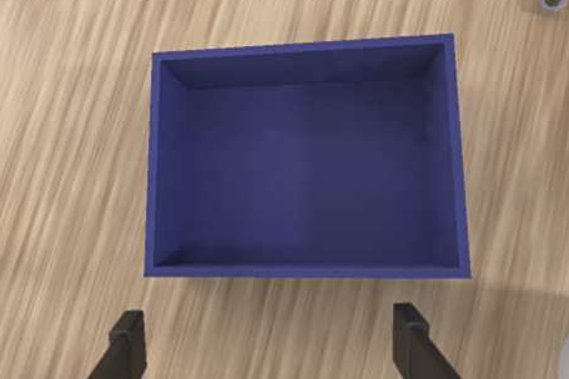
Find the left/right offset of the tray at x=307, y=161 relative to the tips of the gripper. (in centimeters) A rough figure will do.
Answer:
2 centimeters to the right
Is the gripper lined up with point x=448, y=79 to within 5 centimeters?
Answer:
No
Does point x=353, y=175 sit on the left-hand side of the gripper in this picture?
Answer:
No
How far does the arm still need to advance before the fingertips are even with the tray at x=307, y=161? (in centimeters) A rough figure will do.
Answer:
8 centimeters
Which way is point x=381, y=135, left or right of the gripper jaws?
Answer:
Right
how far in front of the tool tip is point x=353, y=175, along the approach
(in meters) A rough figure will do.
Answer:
0.08 meters
